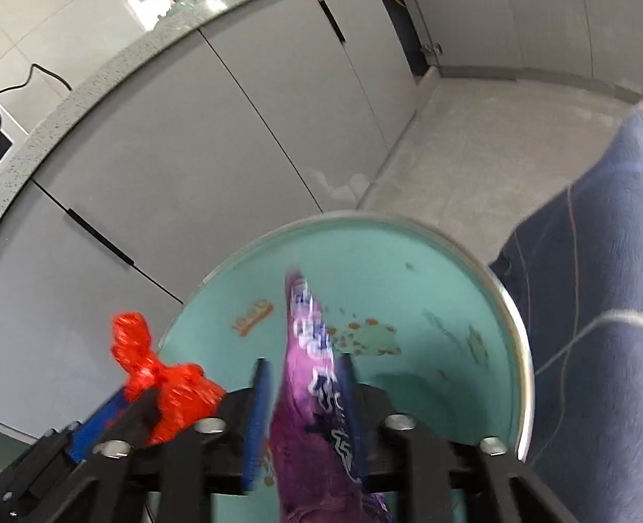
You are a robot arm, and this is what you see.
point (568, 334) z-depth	4 in
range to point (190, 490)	2 in
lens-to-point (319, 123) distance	30 in
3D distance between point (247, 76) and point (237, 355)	22 in
